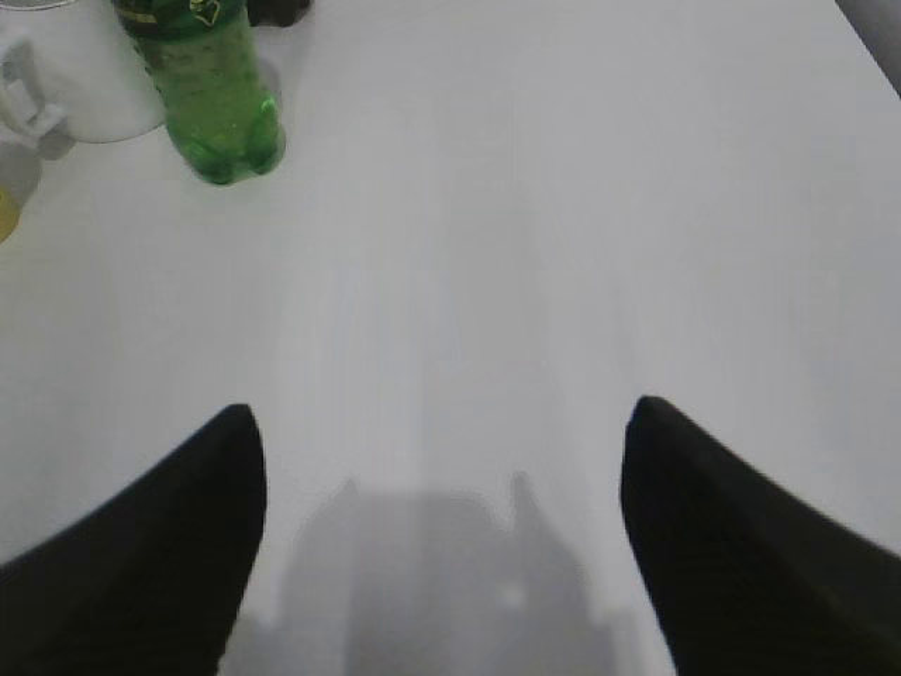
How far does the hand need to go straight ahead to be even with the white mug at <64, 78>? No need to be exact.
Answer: The white mug at <64, 78> lies ahead of the gripper tips, along the gripper axis, by 11 in.
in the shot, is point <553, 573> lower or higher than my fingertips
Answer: Point <553, 573> is lower in the shot.
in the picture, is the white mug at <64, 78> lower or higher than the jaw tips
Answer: In the picture, the white mug at <64, 78> appears higher than the jaw tips.
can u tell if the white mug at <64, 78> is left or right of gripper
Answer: Relative to the gripper, the white mug at <64, 78> is on the left.
